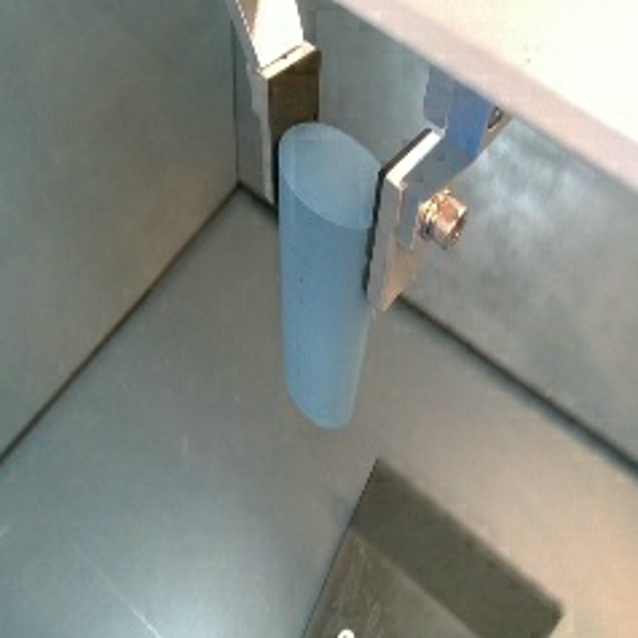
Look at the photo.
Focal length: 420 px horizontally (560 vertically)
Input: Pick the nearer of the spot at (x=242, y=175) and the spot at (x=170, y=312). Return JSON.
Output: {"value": "spot at (x=170, y=312)"}
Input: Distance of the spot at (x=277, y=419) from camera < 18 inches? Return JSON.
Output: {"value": true}
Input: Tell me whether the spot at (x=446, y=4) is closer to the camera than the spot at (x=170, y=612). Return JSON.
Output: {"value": true}
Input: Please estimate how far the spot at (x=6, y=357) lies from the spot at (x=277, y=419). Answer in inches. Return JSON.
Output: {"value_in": 7.3}
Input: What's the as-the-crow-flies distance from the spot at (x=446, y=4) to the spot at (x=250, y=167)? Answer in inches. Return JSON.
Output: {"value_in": 13.5}
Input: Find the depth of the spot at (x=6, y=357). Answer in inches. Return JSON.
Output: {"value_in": 10.7}
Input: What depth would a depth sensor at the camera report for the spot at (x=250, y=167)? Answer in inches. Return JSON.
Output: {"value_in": 15.6}
